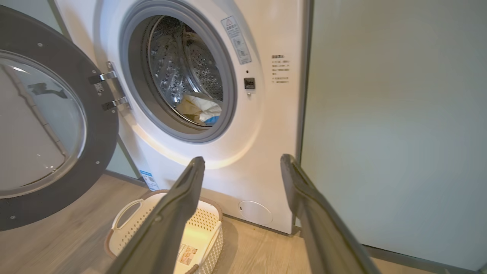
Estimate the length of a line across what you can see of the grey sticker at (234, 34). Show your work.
Actual size ≈ 7.9 cm
Opposite edges: (227, 18), (247, 62)
Size in the image = √((247 - 227)² + (62 - 18)²) = 48 px
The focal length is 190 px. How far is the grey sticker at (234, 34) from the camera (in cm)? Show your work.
Distance = focal length · actual size / size in the image = 190 · 7.9 / 48 = 31.3 cm
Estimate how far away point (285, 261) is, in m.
0.526
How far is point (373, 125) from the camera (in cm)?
29.8
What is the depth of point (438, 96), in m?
0.243
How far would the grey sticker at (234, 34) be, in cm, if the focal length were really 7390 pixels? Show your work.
Distance = focal length · actual size / size in the image = 7390 · 7.9 / 48 = 1216.3 cm
